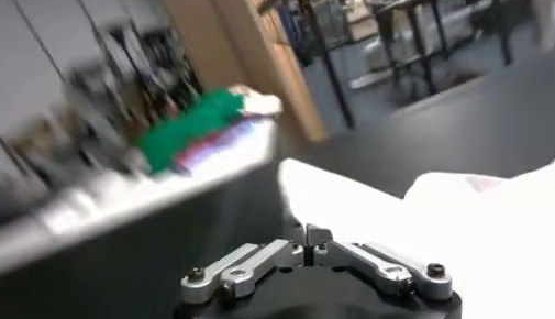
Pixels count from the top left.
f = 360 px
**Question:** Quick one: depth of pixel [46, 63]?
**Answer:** approx. 4.05 m

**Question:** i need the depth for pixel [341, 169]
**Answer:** approx. 0.50 m

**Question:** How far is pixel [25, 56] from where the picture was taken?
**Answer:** approx. 3.85 m

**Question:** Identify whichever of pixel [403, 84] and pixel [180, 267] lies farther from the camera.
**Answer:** pixel [403, 84]

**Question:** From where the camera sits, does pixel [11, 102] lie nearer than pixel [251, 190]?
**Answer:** nope

